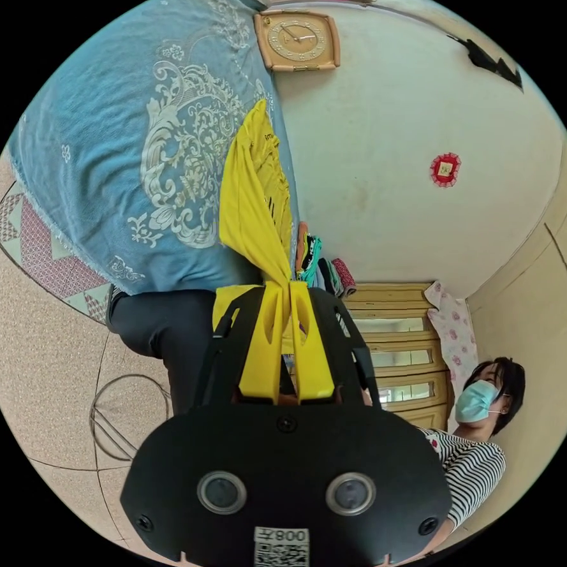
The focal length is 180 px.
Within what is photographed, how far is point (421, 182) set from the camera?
94.5 cm

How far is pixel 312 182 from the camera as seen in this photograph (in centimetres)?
114.7

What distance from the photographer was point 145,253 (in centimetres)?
23.1

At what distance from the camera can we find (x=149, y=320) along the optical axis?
305 mm

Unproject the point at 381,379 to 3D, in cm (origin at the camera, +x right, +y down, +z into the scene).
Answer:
(104.6, 101.4, 157.6)

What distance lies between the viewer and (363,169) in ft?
3.277

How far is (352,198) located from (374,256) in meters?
0.776

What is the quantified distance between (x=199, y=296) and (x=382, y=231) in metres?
1.609

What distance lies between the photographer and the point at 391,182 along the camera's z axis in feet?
3.371

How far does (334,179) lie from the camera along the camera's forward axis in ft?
3.619

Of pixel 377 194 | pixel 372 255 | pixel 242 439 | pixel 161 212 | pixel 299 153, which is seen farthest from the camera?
pixel 372 255

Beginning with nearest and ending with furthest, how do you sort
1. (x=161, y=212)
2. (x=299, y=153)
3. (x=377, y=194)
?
(x=161, y=212), (x=299, y=153), (x=377, y=194)

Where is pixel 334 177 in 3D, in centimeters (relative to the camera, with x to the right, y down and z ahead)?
(34.8, -73.2, 108.9)

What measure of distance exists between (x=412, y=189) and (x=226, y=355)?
154.6 centimetres

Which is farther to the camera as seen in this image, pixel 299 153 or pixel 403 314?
pixel 403 314

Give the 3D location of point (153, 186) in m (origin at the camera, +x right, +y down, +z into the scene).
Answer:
(-0.159, -0.119, 0.167)

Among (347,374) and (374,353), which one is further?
(374,353)

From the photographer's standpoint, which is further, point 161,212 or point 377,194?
point 377,194

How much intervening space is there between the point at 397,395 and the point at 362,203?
1.942 m

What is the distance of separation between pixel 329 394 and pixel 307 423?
0.018 m

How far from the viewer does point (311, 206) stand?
133.4 cm

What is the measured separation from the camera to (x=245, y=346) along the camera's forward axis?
3.02 inches

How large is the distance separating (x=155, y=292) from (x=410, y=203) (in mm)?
1648
